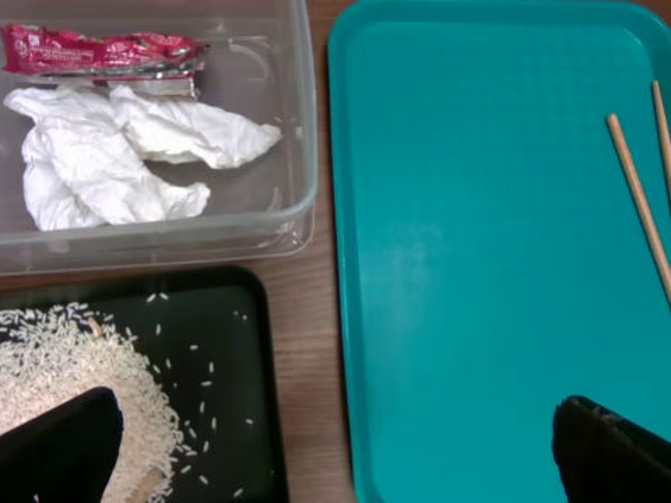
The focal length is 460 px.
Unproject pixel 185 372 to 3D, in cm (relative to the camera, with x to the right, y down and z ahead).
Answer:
(-10.4, 8.4, 31.6)

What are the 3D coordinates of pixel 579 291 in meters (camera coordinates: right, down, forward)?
(0.193, 0.031, 0.355)

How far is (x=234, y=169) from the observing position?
33.9 centimetres

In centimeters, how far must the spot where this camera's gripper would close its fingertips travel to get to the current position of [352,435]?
23.5

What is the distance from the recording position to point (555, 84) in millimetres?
385

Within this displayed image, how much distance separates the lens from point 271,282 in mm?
335

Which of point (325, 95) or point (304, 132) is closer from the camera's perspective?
point (304, 132)

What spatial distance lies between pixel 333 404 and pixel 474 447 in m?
0.107

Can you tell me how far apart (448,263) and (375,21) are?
0.685 feet

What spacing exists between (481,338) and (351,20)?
0.272 metres

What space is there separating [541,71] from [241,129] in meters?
0.261

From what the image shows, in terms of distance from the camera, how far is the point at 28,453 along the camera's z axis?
0.068m

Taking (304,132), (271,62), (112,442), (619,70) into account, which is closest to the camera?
(112,442)

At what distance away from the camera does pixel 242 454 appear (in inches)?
12.23

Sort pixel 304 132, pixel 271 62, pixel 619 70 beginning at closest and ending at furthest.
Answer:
pixel 304 132 → pixel 271 62 → pixel 619 70

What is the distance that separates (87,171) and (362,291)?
0.200 m

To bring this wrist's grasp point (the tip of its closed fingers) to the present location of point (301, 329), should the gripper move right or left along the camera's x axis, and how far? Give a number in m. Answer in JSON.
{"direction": "left", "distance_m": 0.025}

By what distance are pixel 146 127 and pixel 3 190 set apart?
123mm

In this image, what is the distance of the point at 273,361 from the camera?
0.324 metres

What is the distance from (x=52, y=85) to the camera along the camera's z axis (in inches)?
12.37

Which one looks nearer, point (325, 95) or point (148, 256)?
point (148, 256)

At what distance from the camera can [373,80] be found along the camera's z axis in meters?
0.369

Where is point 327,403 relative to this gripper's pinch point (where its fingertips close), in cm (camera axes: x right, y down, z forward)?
(-0.5, 7.4, 22.9)

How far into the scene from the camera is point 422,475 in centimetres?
31.9

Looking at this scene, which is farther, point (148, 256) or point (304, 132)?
point (148, 256)

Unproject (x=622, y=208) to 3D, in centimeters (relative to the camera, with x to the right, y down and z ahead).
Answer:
(23.8, -3.5, 37.1)

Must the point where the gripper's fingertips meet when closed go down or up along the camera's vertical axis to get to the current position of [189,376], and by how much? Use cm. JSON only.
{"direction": "down", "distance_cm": 5.3}
